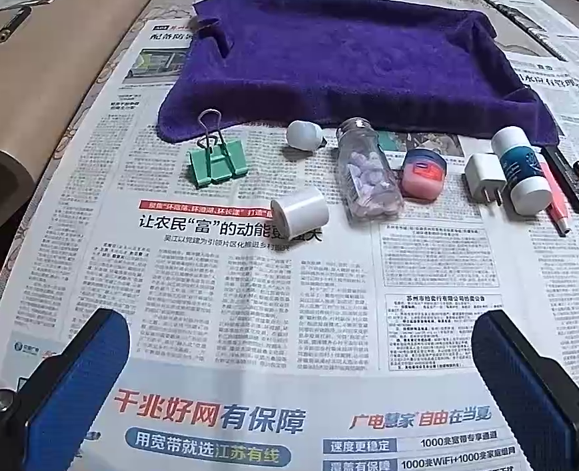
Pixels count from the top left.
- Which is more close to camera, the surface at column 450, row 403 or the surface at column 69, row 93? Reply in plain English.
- The surface at column 450, row 403 is closer.
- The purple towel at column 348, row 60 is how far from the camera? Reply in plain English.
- That's 41.0 cm.
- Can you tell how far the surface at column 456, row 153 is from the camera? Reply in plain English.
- That's 34.2 cm.
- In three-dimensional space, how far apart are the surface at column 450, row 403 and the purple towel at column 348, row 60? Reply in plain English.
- I get 34.9 cm.
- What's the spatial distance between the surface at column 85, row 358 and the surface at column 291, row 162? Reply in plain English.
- About 26.1 cm, straight-line.
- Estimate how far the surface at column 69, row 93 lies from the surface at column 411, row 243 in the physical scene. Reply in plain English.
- Around 33.9 cm.
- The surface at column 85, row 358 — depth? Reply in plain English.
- 8.6 cm, roughly.
